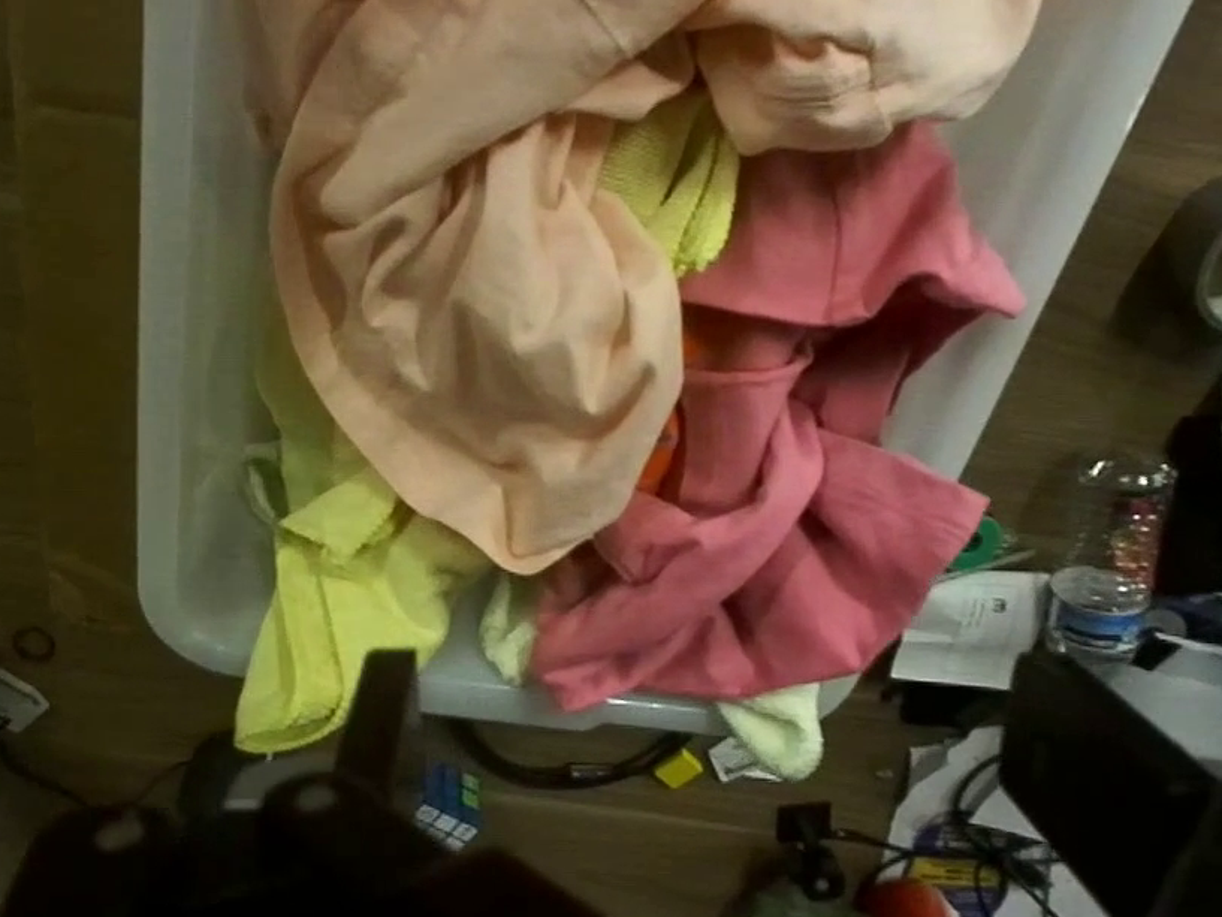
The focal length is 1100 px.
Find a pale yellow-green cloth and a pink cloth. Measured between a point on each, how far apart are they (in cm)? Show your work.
Pale yellow-green cloth: pixel (778, 735), depth ≈ 40.5 cm
Pink cloth: pixel (757, 548), depth ≈ 35.5 cm
Difference in the image plane ≈ 7.2 cm
Depth difference = 40.5 - 35.5 = 5.0 cm
Distance = sqrt(difference in the image plane^2 + depth difference^2) = sqrt(7.2^2 + 5.0^2) = 8.8 cm
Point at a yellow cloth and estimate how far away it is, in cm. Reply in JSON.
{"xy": [340, 606], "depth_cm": 39.4}
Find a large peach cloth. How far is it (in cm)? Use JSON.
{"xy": [489, 322], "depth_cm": 31.8}
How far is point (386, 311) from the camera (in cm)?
34.7
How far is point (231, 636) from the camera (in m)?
0.405
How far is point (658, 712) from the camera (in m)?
0.425
